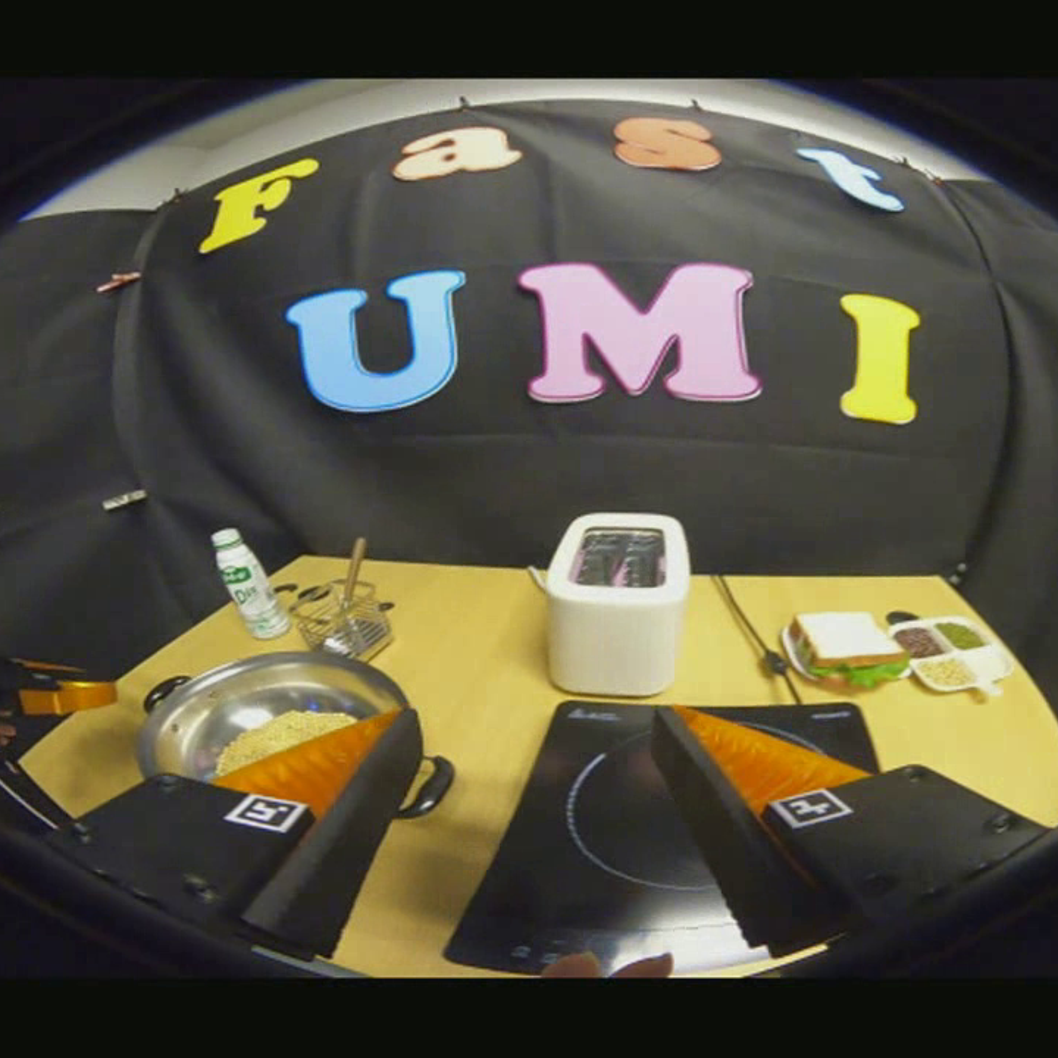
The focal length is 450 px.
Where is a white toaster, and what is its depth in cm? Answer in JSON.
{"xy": [617, 603], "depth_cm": 33.6}
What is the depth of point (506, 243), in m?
0.535
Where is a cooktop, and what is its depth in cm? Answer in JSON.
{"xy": [607, 825], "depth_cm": 23.6}
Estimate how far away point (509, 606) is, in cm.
57.6
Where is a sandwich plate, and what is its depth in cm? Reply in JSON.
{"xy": [842, 647], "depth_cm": 35.3}
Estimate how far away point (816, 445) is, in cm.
59.9
